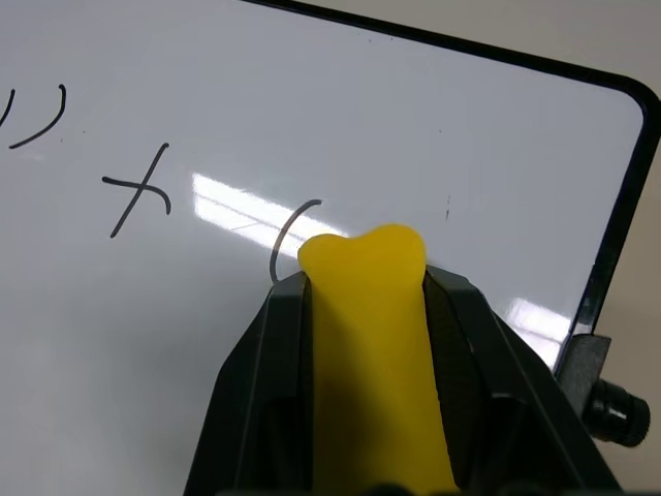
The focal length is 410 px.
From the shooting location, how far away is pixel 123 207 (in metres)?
0.142

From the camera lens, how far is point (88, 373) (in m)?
0.129

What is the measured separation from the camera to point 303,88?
0.458ft

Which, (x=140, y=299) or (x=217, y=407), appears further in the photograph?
(x=140, y=299)

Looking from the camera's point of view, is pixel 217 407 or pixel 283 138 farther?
pixel 283 138

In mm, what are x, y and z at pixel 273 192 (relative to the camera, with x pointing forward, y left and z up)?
(134, 18, 18)

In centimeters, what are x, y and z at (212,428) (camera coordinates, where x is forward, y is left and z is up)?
(6.1, 1.7, -2.7)

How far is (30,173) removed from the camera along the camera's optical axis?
152 millimetres

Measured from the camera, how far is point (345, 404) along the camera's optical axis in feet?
0.289

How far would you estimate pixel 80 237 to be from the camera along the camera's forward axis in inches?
5.61

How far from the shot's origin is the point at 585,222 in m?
0.112

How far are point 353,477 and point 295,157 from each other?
0.094 metres

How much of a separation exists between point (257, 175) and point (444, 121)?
2.46 inches

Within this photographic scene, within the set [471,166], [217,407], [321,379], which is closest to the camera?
[217,407]

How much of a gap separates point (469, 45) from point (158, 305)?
0.132 metres

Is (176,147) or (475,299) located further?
(176,147)

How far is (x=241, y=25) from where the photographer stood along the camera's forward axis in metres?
0.149

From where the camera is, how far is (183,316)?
0.128 m

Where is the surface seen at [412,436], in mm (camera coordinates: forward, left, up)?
(84, -18, -39)

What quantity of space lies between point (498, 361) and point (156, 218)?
11.6cm

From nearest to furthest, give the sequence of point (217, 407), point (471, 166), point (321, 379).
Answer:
point (217, 407), point (321, 379), point (471, 166)
